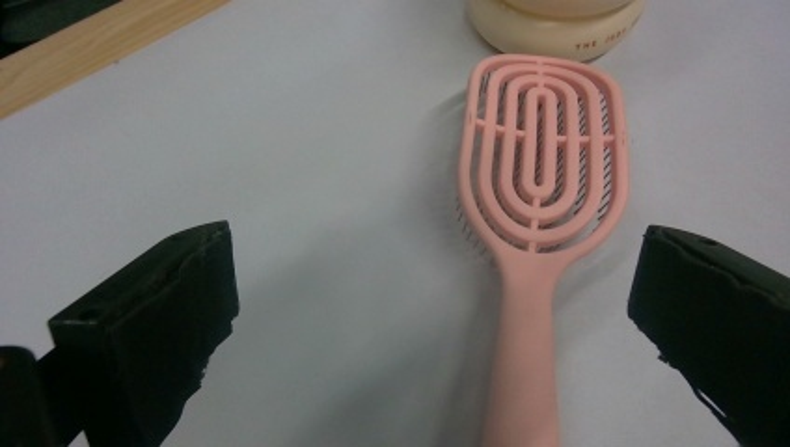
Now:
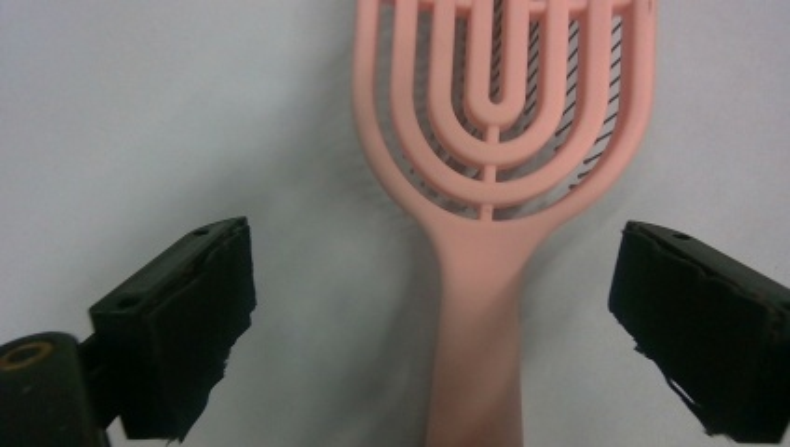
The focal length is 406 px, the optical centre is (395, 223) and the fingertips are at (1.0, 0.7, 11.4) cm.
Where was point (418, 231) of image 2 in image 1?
[486, 264]
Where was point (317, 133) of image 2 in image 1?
[419, 204]
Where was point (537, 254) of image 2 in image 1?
[565, 279]
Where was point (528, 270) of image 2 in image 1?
[558, 293]
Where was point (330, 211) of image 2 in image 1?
[424, 253]
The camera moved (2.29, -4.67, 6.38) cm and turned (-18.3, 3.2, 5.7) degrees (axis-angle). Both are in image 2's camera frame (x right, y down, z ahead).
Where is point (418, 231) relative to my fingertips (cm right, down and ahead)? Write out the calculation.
Match in image 1: (486, 264)
Lens distortion: small
Corrected for the turn = (486, 264) rotated by (18.3, -3.2, -5.7) degrees = (461, 125)
Disparity in y = 125 - 231 = -106 px
Pixels from centre = 125 - 223 = -98 px
Depth = (focal length * move down - pixels from centre * move ahead) / disparity = (406 * (-4.67) - (-98) * 6.38) / (-106) = (-1896.02 - (-625.24)) / (-106) = -1270.78 / (-106) = 12.0 cm
Right of the camera = (x - centre x) * depth / focal length = (418 - 395) * 12.0 / 406 = 0.7 cm
Down from the camera = (y - centre y) * depth / focal length = (231 - 223) * 12.0 / 406 = 0.2 cm
Offset = (right, down, depth) - fingertips = (0.7, 0.2, 12.0) - (1.0, 0.7, 11.4) = (-0.3, -0.5, 0.6) cm
Is that point where the fingertips would close? maybe
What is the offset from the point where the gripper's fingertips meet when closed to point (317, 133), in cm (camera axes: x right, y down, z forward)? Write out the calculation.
Match in image 1: (419, 204)
Lens distortion: small
Corrected for the turn = (419, 204) rotated by (18.3, -3.2, -5.7) degrees = (388, 66)
Disparity in x = 388 - 317 = 71 px
Pixels from centre = 388 - 395 = -7 px
Depth = (focal length * move right - pixels from centre * move ahead) / disparity = (406 * 2.29 - (-7) * 6.38) / 71 = (929.74 - (-44.66)) / 71 = 974.4 / 71 = 13.7 cm
Right of the camera = (x - centre x) * depth / focal length = (317 - 395) * 13.7 / 406 = -2.6 cm
Down from the camera = (y - centre y) * depth / focal length = (133 - 223) * 13.7 / 406 = -3.0 cm
Offset = (right, down, depth) - fingertips = (-2.6, -3.0, 13.7) - (1.0, 0.7, 11.4) = (-3.6, -3.7, 2.3) cm
Is that point where the fingertips would close? no
